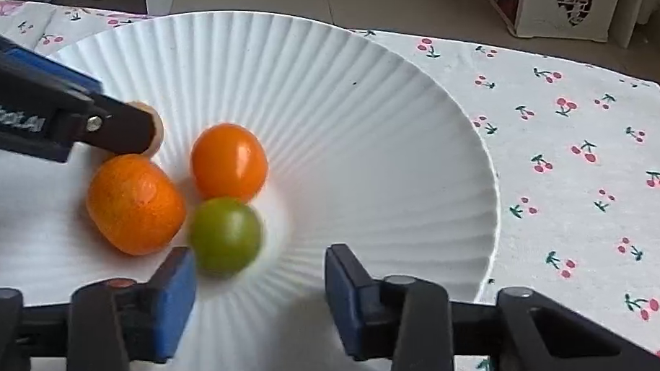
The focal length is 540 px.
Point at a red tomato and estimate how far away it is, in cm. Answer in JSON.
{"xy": [229, 163], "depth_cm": 20.2}
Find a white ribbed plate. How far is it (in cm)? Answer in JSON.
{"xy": [378, 163], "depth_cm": 20.7}
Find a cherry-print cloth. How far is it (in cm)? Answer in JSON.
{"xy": [622, 219], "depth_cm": 20.0}
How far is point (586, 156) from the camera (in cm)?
23.2
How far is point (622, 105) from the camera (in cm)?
25.8
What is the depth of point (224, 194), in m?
0.201
